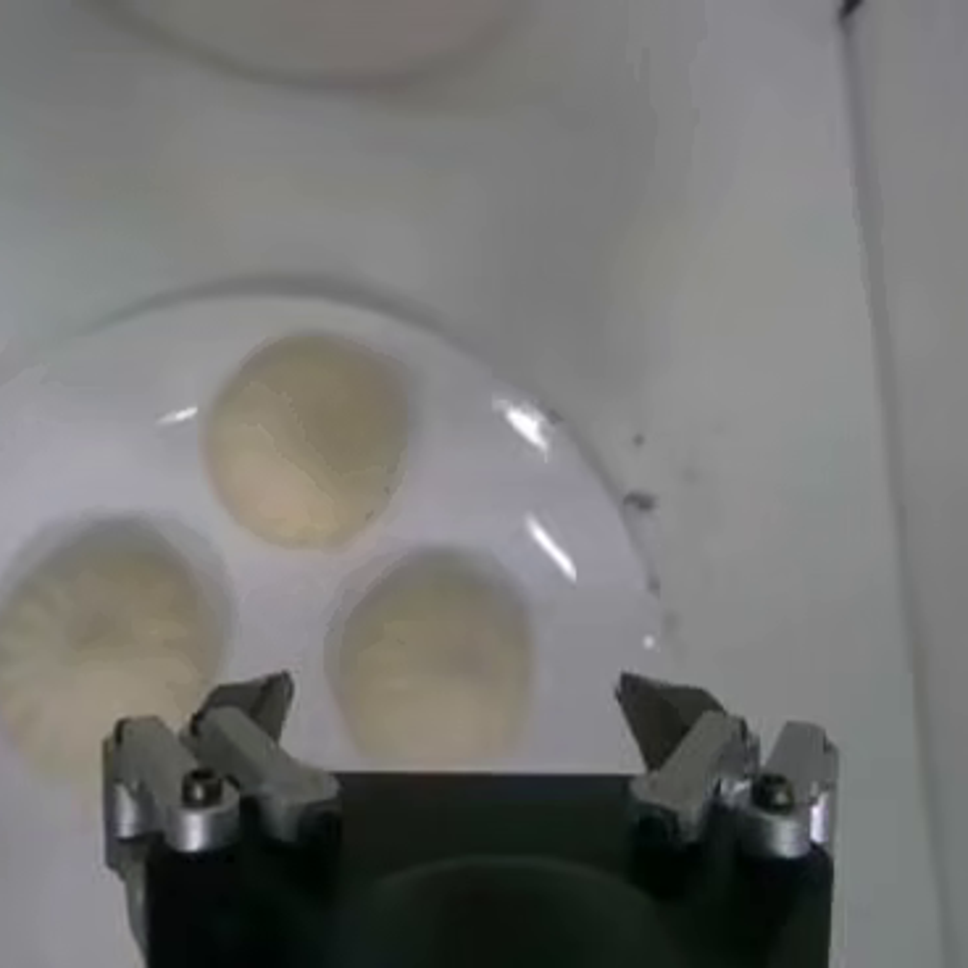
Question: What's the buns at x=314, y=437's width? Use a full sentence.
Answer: A gripper closing on the buns at x=314, y=437 needs an opening of about 3.0 in.

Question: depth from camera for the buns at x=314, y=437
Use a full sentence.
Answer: The camera's distance to the buns at x=314, y=437 comes out to 13.2 in.

